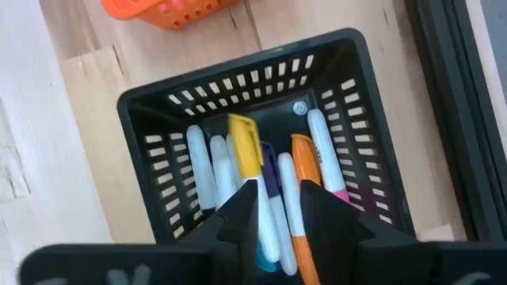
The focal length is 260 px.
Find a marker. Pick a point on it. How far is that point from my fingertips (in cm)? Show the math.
Where the fingertips would meet: at (279, 187), depth ≈ 10.9 cm
Marker: at (243, 131), depth ≈ 14.4 cm
Forward = object depth − fingertip depth = 14.4 − 10.9 = 3.5 cm
Right of the fingertips ≈ -1.7 cm
Down from the fingertips ≈ -2.6 cm
Distance = √(forward² + right² + down²) = √(3.5² + (-1.7)² + (-2.6)²) = 4.7 cm
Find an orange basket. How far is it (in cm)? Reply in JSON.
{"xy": [169, 14], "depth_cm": 13.1}
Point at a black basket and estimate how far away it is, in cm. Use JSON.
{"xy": [314, 71], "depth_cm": 13.5}
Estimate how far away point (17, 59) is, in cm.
16.7
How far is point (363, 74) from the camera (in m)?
0.113
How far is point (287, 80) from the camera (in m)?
0.140
